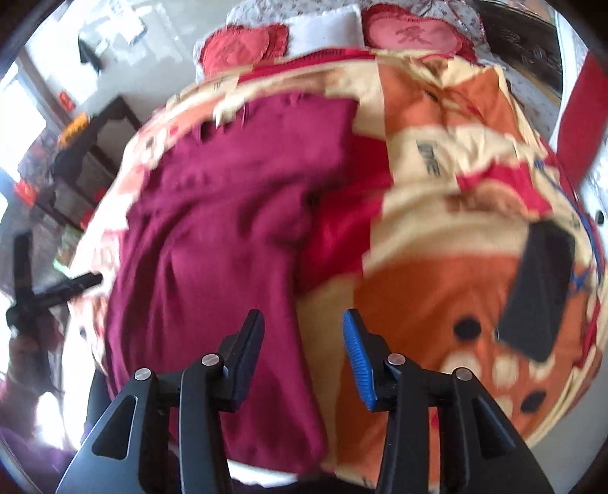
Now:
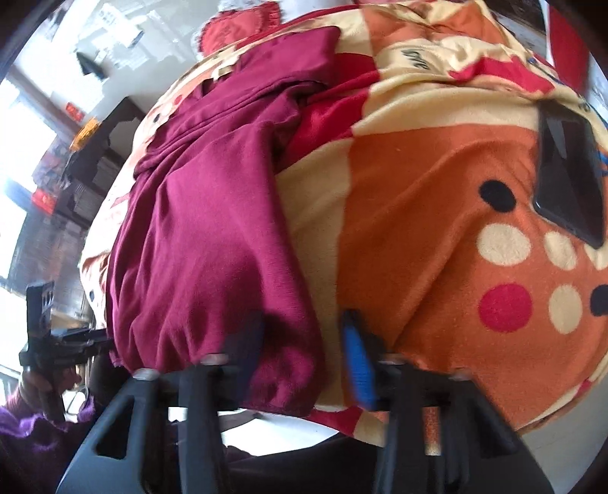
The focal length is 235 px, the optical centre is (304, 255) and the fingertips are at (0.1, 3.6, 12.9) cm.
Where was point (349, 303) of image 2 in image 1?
[346, 408]
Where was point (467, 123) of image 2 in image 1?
[463, 255]
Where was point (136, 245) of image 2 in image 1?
[141, 312]
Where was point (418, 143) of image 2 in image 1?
[417, 280]
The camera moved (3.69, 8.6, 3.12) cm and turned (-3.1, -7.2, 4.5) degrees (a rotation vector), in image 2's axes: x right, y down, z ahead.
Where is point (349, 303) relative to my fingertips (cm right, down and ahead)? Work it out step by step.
Same point in image 1: (346, 408)
Lens distortion: too large to triangulate
Depth ≈ 12.1 cm
Right of the camera ≈ 2.4 cm
Down from the camera ≈ 2.6 cm
From the fingertips = (right, down, depth) - fingertips = (2.4, 2.6, 12.1) - (0.1, 3.6, 12.9) = (2.3, -1.0, -0.8) cm
If I closed now, would that point be between the fingertips? maybe
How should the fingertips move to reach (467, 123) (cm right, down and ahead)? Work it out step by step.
Same point in image 1: (463, 255)
Lens distortion: too large to triangulate
Depth ≈ 13.7 cm
Right of the camera ≈ 13.6 cm
Down from the camera ≈ -11.0 cm
From the fingertips = (right, down, depth) - fingertips = (13.6, -11.0, 13.7) - (0.1, 3.6, 12.9) = (13.5, -14.6, 0.8) cm
If I closed now, would that point be between the fingertips? no
